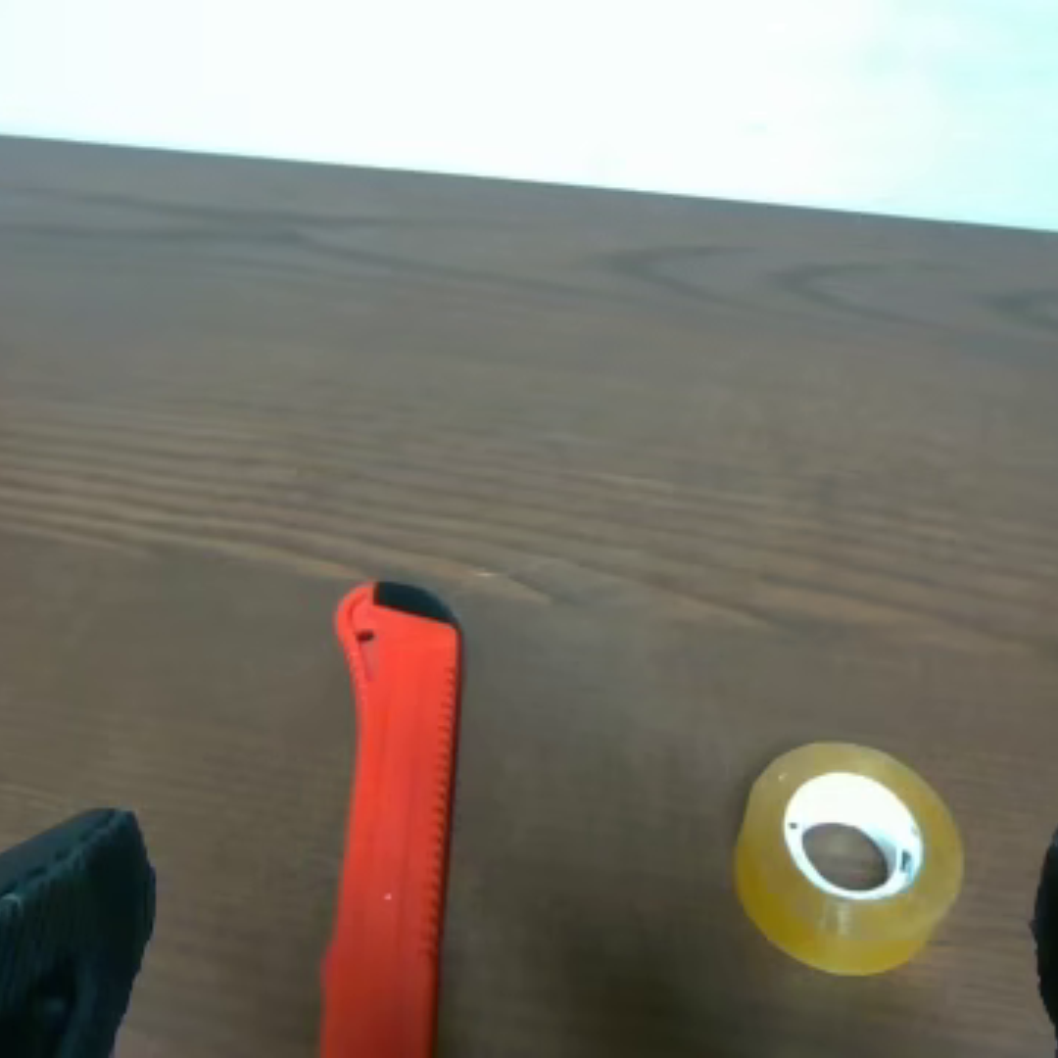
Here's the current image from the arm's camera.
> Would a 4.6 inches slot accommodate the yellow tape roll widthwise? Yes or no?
Yes
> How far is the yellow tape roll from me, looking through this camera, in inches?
Approximately 9.9 inches.
